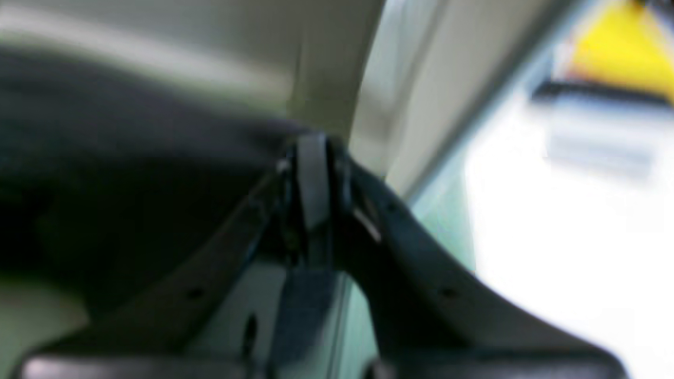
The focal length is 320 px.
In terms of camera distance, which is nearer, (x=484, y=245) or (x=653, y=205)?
(x=484, y=245)

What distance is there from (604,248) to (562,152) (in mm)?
188

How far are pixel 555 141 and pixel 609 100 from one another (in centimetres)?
25.8

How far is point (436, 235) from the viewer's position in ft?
1.377

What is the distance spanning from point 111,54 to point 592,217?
2.579 feet

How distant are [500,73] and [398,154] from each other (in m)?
0.233

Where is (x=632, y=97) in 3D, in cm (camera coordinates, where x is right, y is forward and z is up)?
(66.9, 74.2, 20.9)

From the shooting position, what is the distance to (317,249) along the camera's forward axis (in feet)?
0.330

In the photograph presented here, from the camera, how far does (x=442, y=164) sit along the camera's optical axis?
29.0 cm

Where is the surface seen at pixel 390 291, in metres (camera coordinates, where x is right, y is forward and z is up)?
(0.011, 0.071, -0.022)

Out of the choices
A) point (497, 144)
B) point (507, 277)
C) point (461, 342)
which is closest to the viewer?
point (461, 342)

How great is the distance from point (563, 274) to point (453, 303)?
18.79 inches

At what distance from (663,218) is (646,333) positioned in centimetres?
24.4

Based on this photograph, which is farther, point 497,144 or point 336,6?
point 497,144

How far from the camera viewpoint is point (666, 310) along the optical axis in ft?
1.440

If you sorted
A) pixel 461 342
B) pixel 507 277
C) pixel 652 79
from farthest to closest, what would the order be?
1. pixel 652 79
2. pixel 507 277
3. pixel 461 342

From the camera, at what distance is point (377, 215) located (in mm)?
79

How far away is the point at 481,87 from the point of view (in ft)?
0.746

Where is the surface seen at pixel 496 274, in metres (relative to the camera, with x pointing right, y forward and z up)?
(0.198, 0.411, -0.105)

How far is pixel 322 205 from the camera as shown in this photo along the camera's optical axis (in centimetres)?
9.7

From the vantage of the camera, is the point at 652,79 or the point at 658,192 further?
the point at 652,79

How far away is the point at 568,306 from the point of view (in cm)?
40.9

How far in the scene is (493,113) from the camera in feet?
0.754
